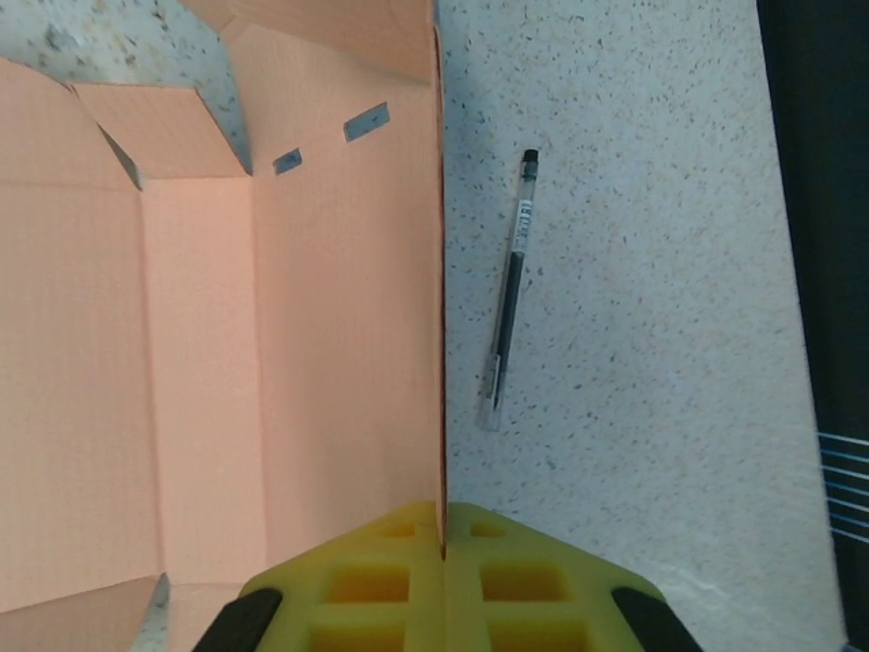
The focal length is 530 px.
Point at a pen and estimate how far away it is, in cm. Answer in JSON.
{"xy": [498, 353], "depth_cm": 26.8}
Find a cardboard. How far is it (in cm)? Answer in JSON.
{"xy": [222, 333], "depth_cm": 19.9}
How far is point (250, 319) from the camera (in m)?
0.201
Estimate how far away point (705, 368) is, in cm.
37.1
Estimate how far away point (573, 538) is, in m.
0.315
